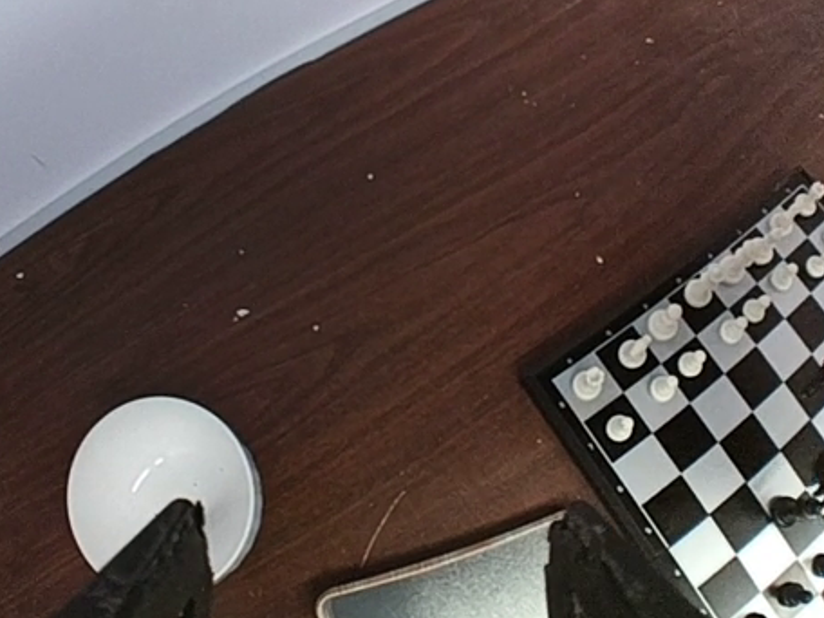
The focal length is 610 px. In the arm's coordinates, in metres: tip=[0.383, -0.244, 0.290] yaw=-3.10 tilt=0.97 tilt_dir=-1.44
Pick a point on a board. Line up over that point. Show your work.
Board: at (739, 438)
Going straight down, the gripper lands at: (440, 544)
Error right in the picture ~ 0.190 m
Error up in the picture ~ 0.044 m
Picture right, in the arm's axes = (cos(yaw), sin(yaw)) = (cos(-3.10), sin(-3.10)) = (-0.999, -0.042)
Picture up, in the arm's axes = (-sin(yaw), cos(yaw)) = (0.042, -0.999)
Move = error right * picture right + error up * picture up = 0.190 * (-0.999, -0.042) + 0.044 * (0.042, -0.999) = (-0.188, -0.052) m
Target = tip + move = (0.383, -0.244) + (-0.188, -0.052) = (0.195, -0.296) m
Length of the move = sqrt((-0.188)**2 + (-0.052)**2) = 0.195 m
Lined up already (within 0.02 m)? 0.195 >= 0.02, so no
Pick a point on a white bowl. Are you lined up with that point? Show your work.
White bowl: at (158, 450)
Going straight down, the gripper lands at: (440, 544)
Error right in the picture ~ -0.170 m
Error up in the picture ~ 0.051 m
Picture right, in the arm's axes = (cos(yaw), sin(yaw)) = (cos(-3.10), sin(-3.10)) = (-0.999, -0.042)
Picture up, in the arm's axes = (-sin(yaw), cos(yaw)) = (0.042, -0.999)
Move = error right * picture right + error up * picture up = -0.170 * (-0.999, -0.042) + 0.051 * (0.042, -0.999) = (0.172, -0.044) m
Target = tip + move = (0.383, -0.244) + (0.172, -0.044) = (0.555, -0.288) m
Length of the move = sqrt(0.172**2 + (-0.044)**2) = 0.178 m
Lined up (within 0.02 m)? 0.178 >= 0.02, so no
